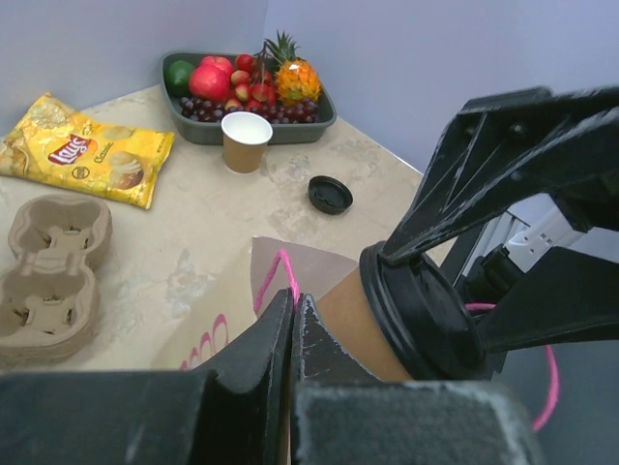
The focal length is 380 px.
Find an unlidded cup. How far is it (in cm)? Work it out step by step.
Position in the image: (248, 133)
Edge pixels: (247, 112), (247, 172)
Span in pixels = 172 - 112 = 60 px
Physical span ≈ 10.7 cm
Depth = focal length * physical span / span in pixels = 380 * 10.7 / 60 = 67.8 cm
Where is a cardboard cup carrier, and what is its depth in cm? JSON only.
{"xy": [61, 232], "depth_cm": 51.1}
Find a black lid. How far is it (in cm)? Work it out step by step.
Position in the image: (330, 196)
Edge pixels: (308, 185), (349, 205)
Span in pixels = sqrt((349 - 308)^2 + (205 - 185)^2) = 46 px
Physical span ≈ 8.8 cm
Depth = focal length * physical span / span in pixels = 380 * 8.8 / 46 = 72.7 cm
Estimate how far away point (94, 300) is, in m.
0.429
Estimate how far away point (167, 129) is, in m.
0.735
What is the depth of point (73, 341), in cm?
40.2
